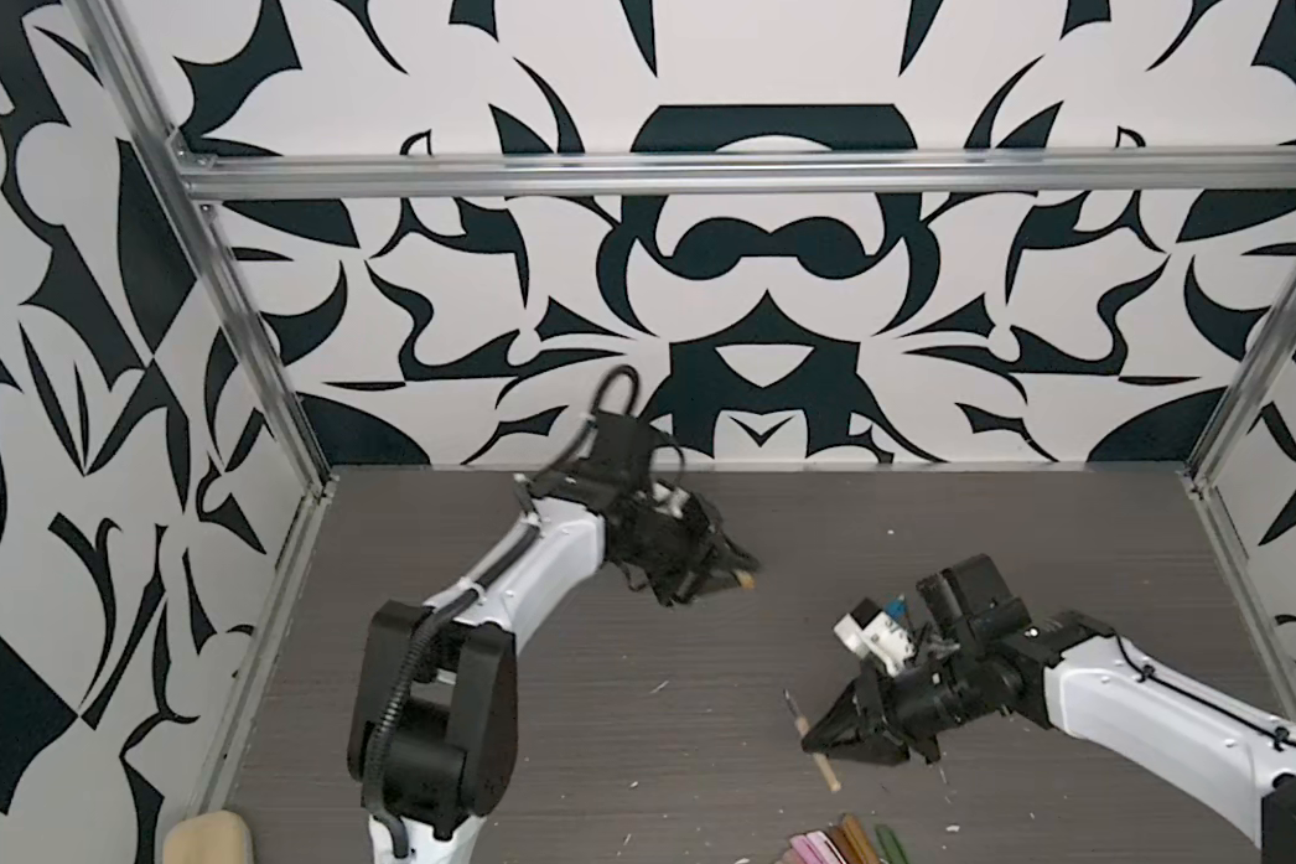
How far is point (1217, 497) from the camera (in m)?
1.266
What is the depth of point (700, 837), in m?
0.919
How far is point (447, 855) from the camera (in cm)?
60.3
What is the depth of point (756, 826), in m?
0.926
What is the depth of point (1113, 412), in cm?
120.8
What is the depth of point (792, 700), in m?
0.875
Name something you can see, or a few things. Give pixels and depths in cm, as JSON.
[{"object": "brown pen", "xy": [834, 833], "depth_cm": 90.9}, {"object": "dark tan pen", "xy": [858, 837], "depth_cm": 90.5}]
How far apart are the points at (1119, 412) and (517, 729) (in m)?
0.922
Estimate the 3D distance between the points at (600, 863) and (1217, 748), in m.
0.572
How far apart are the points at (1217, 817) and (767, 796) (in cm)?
47.6
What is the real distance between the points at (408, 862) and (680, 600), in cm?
37.4
